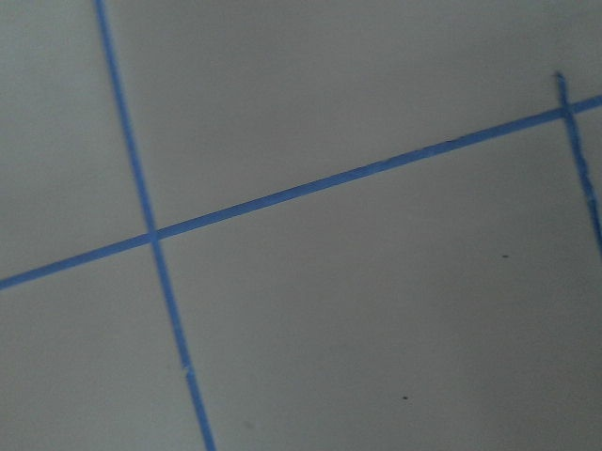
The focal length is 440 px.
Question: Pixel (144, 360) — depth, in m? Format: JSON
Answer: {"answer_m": 0.437}

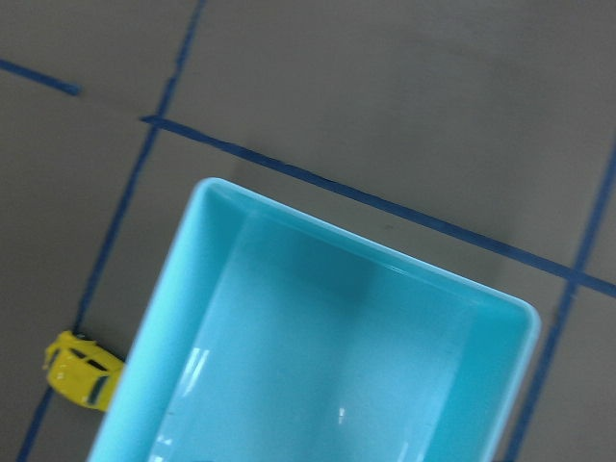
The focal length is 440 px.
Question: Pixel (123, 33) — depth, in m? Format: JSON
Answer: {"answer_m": 0.460}

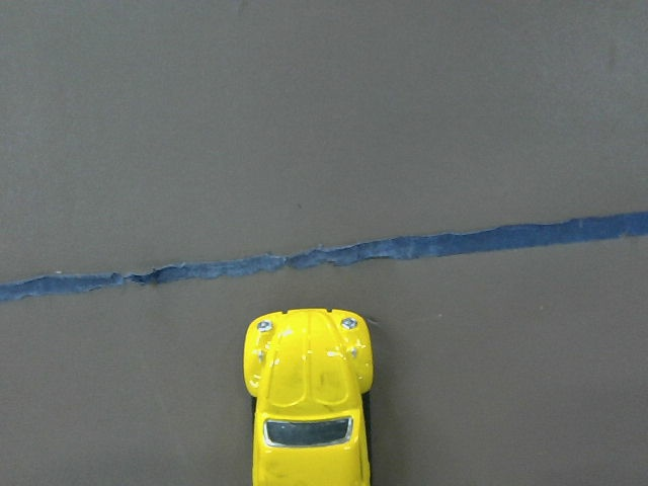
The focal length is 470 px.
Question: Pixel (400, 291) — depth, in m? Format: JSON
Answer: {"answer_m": 0.194}

